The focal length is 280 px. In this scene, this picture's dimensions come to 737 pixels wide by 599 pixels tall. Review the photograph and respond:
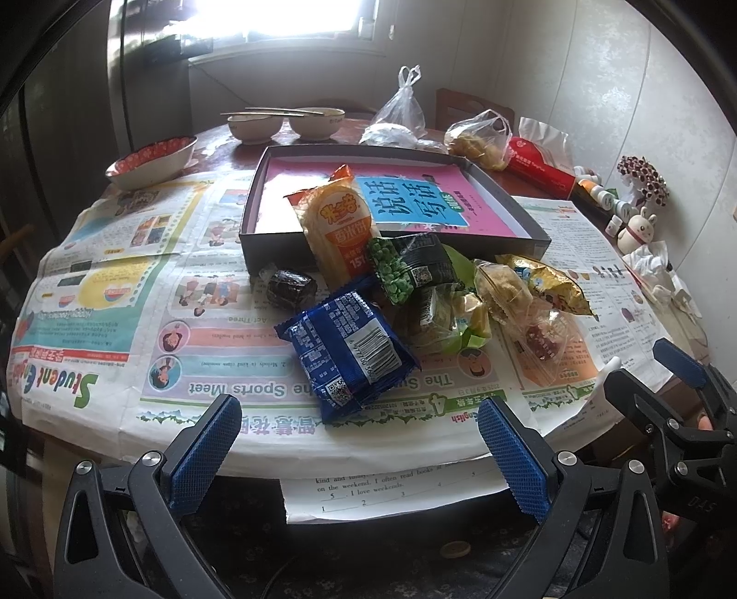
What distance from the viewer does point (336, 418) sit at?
0.497 feet

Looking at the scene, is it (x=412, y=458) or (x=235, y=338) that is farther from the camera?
(x=235, y=338)

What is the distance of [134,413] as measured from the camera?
13.0 cm

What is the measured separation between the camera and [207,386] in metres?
0.155

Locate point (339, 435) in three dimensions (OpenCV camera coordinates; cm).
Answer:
(-1.3, 6.6, 14.7)

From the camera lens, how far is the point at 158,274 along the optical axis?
20.6 centimetres

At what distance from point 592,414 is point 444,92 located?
4.367 feet

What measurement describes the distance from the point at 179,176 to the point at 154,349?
1.124ft

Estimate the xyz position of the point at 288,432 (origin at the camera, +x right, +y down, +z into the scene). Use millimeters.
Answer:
(-41, 65, 145)

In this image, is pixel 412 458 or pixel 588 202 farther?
pixel 588 202

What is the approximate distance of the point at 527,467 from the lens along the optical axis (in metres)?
0.065

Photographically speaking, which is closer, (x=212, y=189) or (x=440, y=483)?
(x=440, y=483)

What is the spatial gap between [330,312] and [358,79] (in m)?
1.387

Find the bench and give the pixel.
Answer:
(115, 414)

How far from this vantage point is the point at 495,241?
235mm

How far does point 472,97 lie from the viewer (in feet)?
3.159

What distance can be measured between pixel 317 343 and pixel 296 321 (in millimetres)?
22

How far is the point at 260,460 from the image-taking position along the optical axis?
0.434ft
